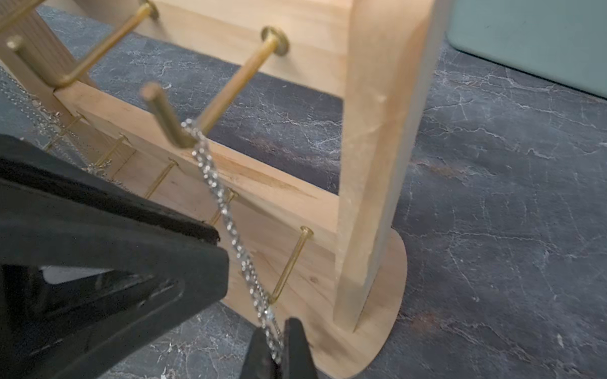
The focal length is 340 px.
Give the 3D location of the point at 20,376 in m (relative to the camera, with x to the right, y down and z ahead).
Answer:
(-0.075, 0.046, 0.087)

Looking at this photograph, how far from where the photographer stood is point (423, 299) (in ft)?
0.696

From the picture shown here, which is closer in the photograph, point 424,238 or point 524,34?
point 424,238

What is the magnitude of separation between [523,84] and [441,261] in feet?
0.536

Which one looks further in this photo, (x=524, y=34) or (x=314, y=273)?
(x=524, y=34)

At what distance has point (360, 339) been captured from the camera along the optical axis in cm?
19.3

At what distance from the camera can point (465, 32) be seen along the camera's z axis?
284 millimetres

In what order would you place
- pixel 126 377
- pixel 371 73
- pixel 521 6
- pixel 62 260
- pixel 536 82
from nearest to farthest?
pixel 371 73, pixel 62 260, pixel 126 377, pixel 521 6, pixel 536 82

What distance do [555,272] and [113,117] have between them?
0.269 m

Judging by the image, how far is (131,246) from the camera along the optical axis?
8.8 centimetres

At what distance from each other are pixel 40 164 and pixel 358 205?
95mm

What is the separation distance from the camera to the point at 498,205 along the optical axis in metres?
0.237

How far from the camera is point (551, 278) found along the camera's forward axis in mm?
213

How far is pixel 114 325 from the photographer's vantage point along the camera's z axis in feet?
0.314

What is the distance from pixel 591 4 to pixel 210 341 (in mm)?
305

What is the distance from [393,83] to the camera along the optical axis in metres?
0.058

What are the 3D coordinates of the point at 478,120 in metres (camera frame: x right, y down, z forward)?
(0.134, -0.051, 0.272)

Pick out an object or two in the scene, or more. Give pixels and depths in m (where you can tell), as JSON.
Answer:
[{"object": "jewelry display stand", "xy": [390, 106], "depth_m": 0.062}, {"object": "necklace", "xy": [217, 194]}, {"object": "gold hook", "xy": [163, 115], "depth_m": 0.048}, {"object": "grey floor", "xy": [583, 288], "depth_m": 0.210}]
